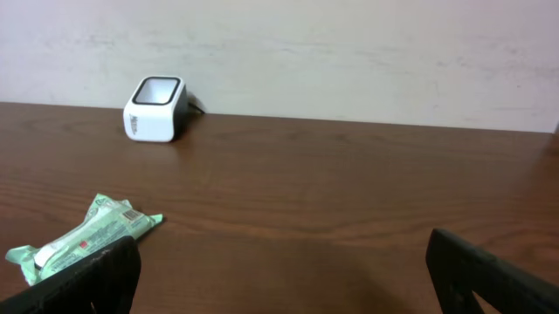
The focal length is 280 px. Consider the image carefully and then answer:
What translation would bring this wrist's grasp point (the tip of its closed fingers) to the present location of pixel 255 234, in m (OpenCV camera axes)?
(-0.024, 0.054, 0.226)

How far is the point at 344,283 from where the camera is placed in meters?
0.27

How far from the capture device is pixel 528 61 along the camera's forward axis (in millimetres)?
511

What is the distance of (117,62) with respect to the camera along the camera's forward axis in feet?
1.89

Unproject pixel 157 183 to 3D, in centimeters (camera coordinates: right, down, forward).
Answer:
(-16.8, 3.9, 39.8)

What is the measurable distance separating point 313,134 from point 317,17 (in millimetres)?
211

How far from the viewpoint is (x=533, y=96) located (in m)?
0.54

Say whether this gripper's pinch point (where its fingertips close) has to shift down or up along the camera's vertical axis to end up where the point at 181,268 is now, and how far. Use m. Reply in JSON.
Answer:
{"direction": "down", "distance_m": 0.077}

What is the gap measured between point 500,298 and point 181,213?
331mm

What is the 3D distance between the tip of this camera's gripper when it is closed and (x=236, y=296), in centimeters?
18.9

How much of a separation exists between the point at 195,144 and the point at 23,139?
305 mm

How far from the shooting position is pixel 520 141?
537 mm

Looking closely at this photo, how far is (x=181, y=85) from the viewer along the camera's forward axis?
0.52 m

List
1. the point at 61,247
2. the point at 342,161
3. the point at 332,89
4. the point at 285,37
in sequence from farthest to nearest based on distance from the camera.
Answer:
1. the point at 332,89
2. the point at 285,37
3. the point at 342,161
4. the point at 61,247

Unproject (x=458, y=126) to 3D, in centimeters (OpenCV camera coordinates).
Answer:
(37.6, -6.2, 58.3)

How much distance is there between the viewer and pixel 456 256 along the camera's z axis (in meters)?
0.08

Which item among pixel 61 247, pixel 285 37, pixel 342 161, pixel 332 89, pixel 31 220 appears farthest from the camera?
pixel 332 89

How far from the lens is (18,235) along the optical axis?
1.024 ft

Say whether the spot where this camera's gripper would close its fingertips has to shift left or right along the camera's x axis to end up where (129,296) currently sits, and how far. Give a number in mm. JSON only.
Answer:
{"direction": "left", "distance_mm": 46}

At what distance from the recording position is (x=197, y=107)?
61.2cm

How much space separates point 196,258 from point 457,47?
0.55 metres

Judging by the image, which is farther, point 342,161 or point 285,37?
point 285,37

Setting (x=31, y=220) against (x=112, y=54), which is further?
(x=112, y=54)

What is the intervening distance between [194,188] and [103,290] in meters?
0.32

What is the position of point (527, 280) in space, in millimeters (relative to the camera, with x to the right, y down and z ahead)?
(56, 28, 62)

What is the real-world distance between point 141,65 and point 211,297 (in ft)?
1.64

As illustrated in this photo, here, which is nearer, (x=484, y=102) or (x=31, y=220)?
(x=31, y=220)
